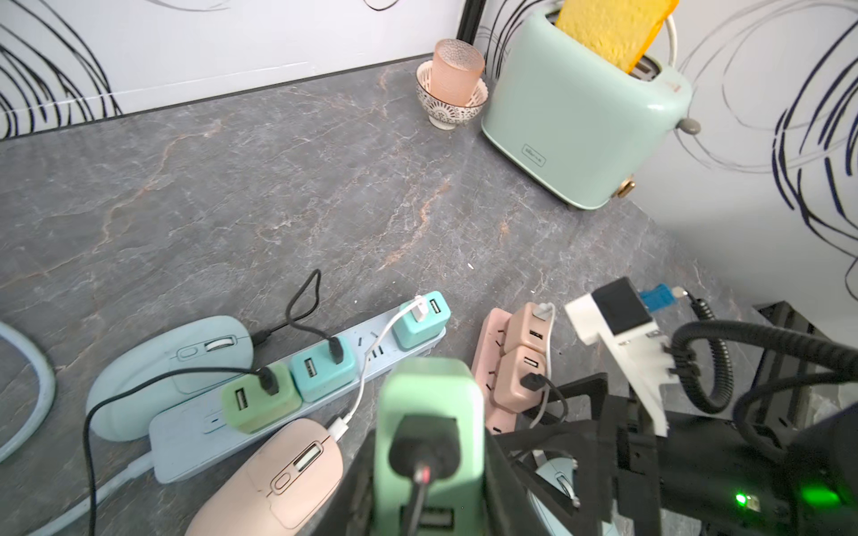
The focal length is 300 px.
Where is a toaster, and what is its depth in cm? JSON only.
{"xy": [571, 125], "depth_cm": 38.7}
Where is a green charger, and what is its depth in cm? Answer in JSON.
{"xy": [429, 399], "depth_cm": 7.3}
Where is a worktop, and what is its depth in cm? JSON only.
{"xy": [278, 185], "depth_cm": 36.5}
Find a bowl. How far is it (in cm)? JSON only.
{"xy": [446, 116], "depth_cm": 44.6}
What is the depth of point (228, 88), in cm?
43.8
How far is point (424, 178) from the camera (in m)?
0.428
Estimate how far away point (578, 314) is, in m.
0.213
